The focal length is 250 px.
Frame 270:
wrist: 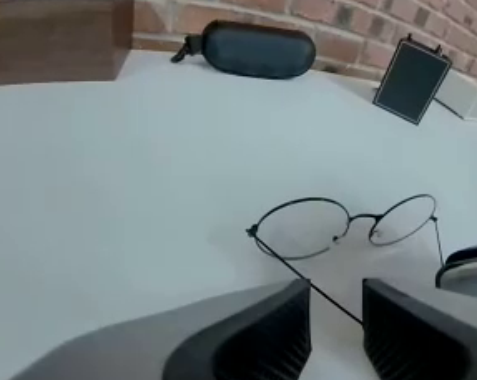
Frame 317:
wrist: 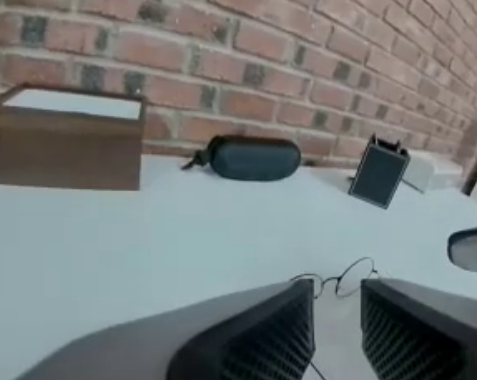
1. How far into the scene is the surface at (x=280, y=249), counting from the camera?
310 millimetres
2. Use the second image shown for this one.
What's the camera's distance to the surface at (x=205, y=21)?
367 millimetres
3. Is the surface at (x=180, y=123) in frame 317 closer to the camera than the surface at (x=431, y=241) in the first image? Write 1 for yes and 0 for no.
0
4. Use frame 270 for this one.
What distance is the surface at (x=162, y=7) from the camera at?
334 millimetres
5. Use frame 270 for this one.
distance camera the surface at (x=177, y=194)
188 millimetres
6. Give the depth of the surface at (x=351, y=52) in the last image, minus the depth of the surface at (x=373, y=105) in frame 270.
105 millimetres
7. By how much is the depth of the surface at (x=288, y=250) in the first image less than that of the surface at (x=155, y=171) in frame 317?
252 millimetres
